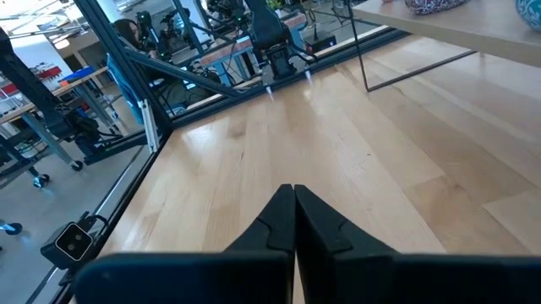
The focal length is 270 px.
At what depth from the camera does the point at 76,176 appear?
136.16 inches

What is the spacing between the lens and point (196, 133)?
2.242ft

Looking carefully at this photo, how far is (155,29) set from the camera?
2.177 meters

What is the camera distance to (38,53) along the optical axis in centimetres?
360.5

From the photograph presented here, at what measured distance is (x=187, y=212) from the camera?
0.406 meters

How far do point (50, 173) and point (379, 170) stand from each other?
477.8 cm

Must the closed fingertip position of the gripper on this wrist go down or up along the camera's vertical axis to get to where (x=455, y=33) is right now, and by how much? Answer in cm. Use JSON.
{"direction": "up", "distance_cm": 10.3}

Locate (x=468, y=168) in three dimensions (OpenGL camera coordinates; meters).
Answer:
(0.202, -0.017, -0.276)

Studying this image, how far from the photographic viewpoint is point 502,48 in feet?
0.517

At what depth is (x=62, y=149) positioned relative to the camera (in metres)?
3.511

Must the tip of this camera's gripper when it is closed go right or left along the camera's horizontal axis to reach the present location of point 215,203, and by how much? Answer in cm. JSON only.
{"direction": "left", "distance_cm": 8.9}

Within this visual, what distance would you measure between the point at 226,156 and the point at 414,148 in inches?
12.16

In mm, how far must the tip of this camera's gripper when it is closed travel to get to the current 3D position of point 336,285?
52

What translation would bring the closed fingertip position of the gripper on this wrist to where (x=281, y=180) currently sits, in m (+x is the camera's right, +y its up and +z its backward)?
(0.006, -0.021, -0.274)

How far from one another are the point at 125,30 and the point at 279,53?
171.3 centimetres

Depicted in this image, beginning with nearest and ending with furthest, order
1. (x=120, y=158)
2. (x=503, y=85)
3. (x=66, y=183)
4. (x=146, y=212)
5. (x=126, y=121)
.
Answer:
(x=503, y=85), (x=146, y=212), (x=120, y=158), (x=66, y=183), (x=126, y=121)

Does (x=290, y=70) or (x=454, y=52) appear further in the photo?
(x=290, y=70)

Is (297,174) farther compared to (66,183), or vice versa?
(66,183)

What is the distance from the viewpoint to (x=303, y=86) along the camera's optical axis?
0.654m

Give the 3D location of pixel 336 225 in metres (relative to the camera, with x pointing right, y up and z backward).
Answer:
(0.017, -0.019, -0.072)

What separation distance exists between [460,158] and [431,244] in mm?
117

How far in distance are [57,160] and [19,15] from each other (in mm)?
1878

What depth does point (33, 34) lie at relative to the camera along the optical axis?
137.54 inches

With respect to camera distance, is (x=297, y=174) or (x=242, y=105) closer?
(x=297, y=174)

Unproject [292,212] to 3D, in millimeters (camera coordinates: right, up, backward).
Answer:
(7, -18, -80)

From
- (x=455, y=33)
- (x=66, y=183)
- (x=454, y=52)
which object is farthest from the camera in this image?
(x=66, y=183)

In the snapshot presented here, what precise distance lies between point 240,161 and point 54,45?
4513 mm
